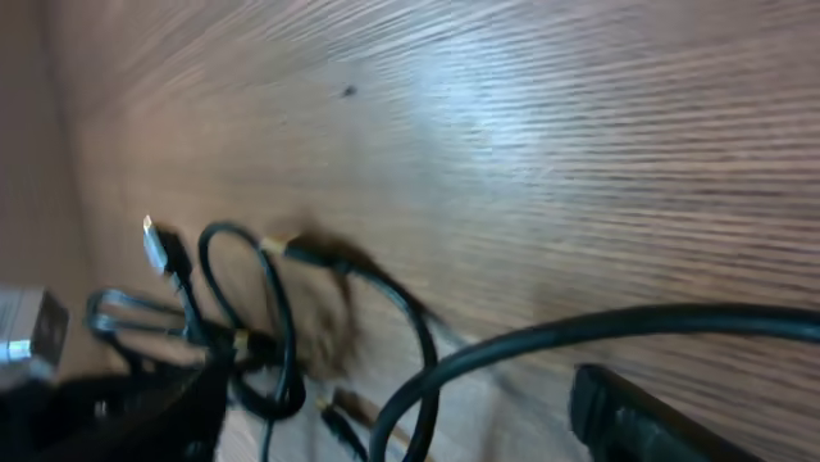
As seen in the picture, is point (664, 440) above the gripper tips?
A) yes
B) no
B)
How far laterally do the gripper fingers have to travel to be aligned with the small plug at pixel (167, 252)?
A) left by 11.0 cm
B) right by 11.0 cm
A)
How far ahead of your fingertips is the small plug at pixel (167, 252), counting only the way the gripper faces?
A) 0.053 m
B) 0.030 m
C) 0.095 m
C)
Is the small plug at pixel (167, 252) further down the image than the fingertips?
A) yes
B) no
B)
